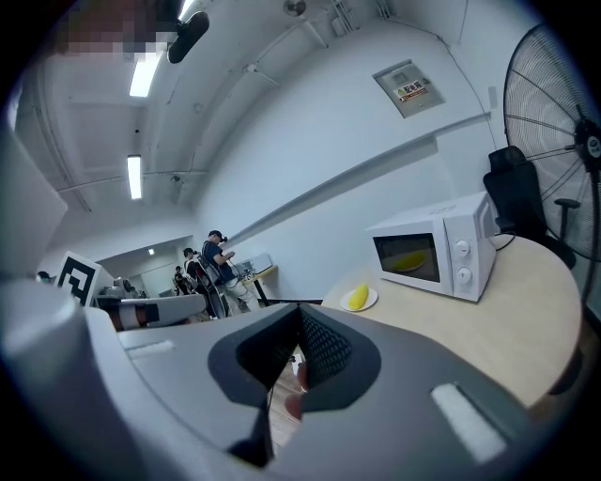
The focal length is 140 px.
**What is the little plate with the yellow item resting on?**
A light-coloured table with a rounded edge

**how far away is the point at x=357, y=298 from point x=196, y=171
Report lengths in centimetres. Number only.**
347

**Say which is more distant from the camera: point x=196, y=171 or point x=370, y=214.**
point x=196, y=171

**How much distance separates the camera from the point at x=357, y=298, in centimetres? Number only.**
50

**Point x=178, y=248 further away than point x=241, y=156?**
yes

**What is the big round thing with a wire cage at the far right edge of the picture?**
A large black fan

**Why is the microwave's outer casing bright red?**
The microwave's casing isn't red; it's white.

